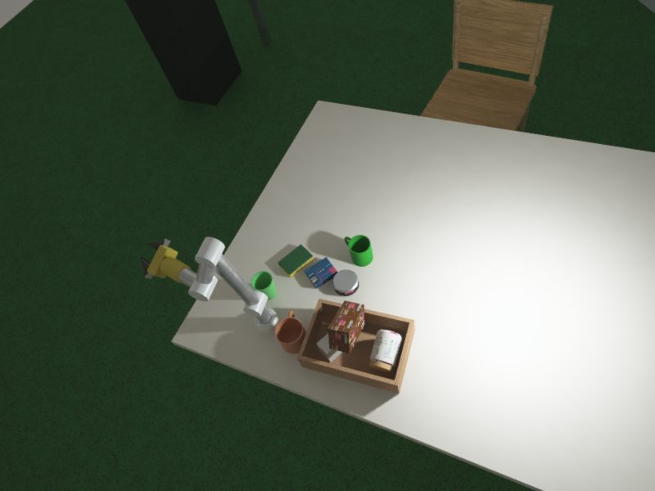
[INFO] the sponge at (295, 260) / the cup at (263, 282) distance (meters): 0.14
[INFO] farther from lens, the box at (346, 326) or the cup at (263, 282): cup
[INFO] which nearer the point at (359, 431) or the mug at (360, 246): mug at (360, 246)
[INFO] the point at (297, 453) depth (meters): 2.02
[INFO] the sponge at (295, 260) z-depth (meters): 1.66
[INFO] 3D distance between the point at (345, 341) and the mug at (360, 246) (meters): 0.41
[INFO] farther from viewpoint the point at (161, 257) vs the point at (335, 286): point at (335, 286)
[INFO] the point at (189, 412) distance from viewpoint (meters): 2.21
